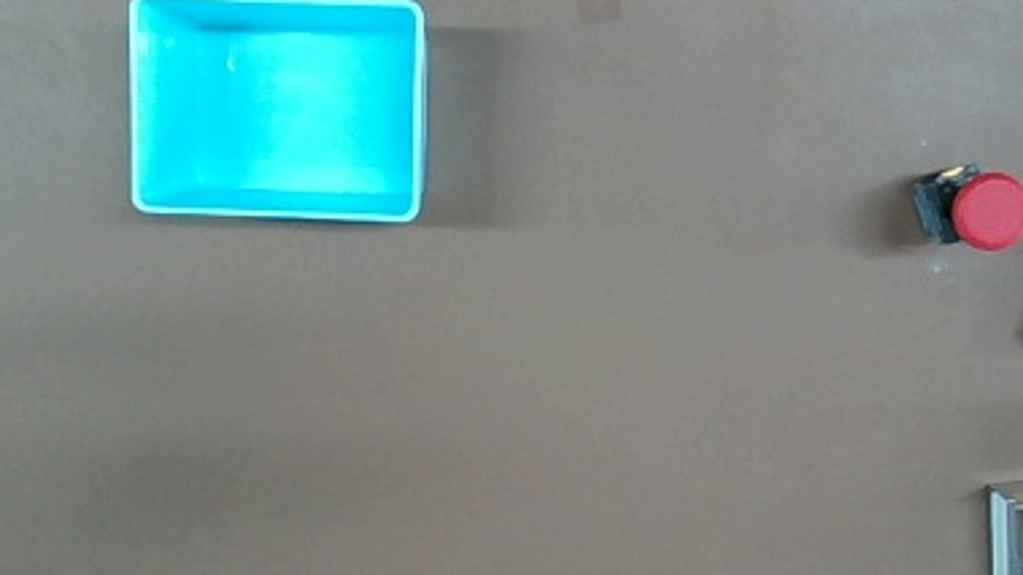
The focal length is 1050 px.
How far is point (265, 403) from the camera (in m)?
0.603
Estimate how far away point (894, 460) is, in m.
0.607
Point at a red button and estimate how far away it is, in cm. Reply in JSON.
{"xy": [994, 209], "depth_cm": 51.3}
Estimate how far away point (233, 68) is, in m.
0.578
